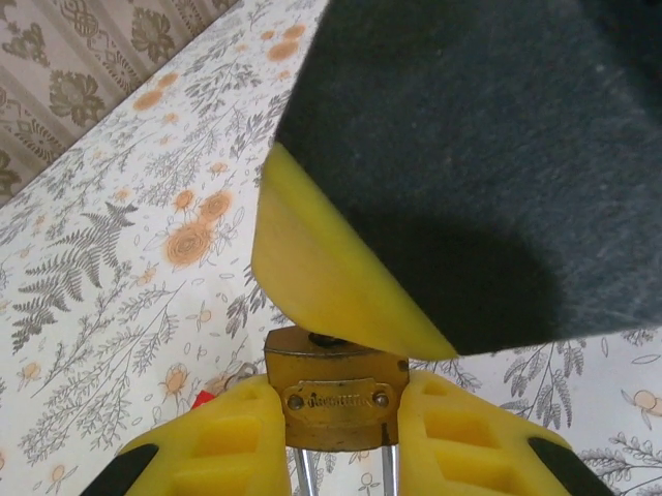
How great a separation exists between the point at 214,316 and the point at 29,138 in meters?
0.391

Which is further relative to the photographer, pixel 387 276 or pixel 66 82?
pixel 66 82

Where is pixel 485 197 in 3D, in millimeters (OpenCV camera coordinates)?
(16, -5, 42)

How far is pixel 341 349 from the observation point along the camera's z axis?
0.275ft

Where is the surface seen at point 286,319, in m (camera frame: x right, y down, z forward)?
(-0.034, 0.049, 0.279)

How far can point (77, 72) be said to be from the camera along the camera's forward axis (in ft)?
1.661

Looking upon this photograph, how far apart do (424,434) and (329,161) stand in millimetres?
47

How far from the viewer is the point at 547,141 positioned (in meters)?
0.038

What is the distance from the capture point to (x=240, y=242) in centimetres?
33.0

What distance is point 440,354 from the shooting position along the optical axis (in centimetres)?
5.2

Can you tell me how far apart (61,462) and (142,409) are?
0.060 meters

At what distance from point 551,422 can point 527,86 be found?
0.219m

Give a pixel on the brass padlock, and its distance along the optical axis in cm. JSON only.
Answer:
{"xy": [332, 399], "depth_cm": 8.3}

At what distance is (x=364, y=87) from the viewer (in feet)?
0.136

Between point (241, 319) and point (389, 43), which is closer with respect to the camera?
point (389, 43)

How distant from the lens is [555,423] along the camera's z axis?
0.671 ft

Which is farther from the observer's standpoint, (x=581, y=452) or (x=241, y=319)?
(x=241, y=319)

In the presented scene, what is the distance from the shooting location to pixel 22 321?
0.343m
